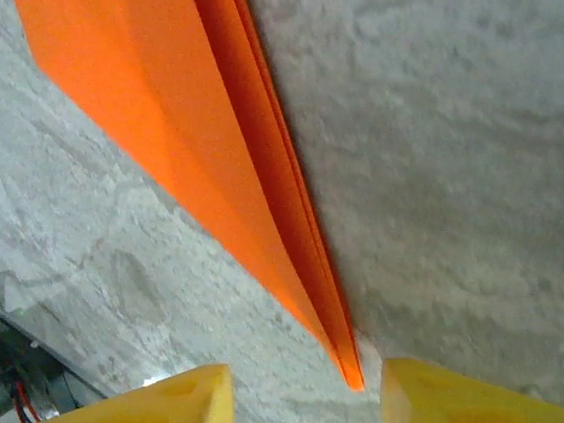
how far is the orange sheet near x=133, y=5 away from the gripper tips
Give it in mm. Return JSON. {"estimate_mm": 90}
